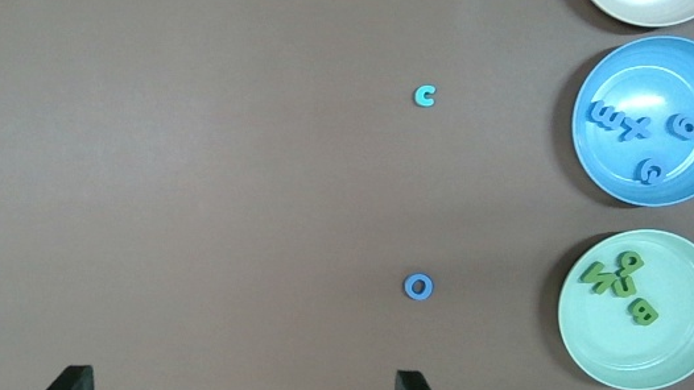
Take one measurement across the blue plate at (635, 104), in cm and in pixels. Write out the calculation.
Actual size ≈ 19.0 cm
Opposite edges: (633, 41), (633, 203)
Size in pixels = 203 - 41 = 162 px
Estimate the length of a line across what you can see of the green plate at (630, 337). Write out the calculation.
Actual size ≈ 19.4 cm
Opposite edges: (627, 232), (627, 389)
Size in pixels = 389 - 232 = 157 px
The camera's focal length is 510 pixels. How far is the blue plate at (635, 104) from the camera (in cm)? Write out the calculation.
Distance = focal length · actual size / size in pixels = 510 · 19.0 / 162 = 59.8 cm
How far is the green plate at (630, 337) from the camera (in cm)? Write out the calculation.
Distance = focal length · actual size / size in pixels = 510 · 19.4 / 157 = 63.0 cm
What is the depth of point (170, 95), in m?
0.630
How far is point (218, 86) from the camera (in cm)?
62.8
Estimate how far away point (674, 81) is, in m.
0.606
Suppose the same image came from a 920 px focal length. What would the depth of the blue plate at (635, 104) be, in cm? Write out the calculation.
Distance = focal length · actual size / size in pixels = 920 · 19.0 / 162 = 107.9 cm
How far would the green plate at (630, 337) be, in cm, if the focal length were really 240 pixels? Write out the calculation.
Distance = focal length · actual size / size in pixels = 240 · 19.4 / 157 = 29.7 cm
